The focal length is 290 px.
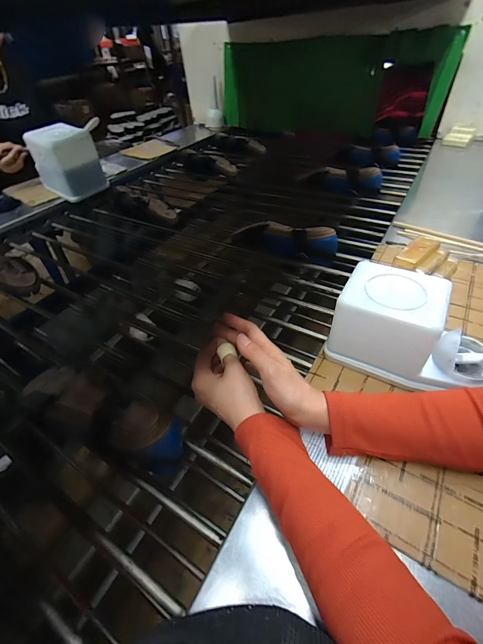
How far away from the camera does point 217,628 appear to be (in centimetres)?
18.6

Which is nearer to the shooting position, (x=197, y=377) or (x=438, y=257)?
(x=197, y=377)

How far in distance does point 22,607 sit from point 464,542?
0.853 metres

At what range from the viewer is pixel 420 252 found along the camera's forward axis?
1.654ft

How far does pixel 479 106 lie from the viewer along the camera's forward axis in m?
1.018

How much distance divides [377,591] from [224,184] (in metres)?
1.112

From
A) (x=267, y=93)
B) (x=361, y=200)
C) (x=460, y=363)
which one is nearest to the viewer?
(x=460, y=363)

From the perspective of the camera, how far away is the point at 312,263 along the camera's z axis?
0.649 metres

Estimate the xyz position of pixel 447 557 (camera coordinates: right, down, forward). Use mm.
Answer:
(174, 199, 247)

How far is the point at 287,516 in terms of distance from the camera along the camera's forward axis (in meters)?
0.245

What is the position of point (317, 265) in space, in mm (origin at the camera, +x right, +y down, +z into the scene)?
(167, -124, 645)

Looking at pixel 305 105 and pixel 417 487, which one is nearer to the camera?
pixel 417 487

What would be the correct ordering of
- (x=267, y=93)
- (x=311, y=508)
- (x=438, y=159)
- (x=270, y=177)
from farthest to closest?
(x=267, y=93) → (x=438, y=159) → (x=270, y=177) → (x=311, y=508)

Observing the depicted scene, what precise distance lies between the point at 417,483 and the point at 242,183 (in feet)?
3.279

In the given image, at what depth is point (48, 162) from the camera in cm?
87.1

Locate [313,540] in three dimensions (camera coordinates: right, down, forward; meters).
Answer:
(0.055, 0.169, 0.226)

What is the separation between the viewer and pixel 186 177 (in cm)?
114.5

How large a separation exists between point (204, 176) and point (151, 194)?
0.753 feet

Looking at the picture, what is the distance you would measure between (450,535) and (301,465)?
141 millimetres

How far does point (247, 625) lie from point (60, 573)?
2.595 ft

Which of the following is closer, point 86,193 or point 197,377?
point 197,377

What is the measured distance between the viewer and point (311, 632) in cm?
19.9

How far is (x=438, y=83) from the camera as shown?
1042 millimetres
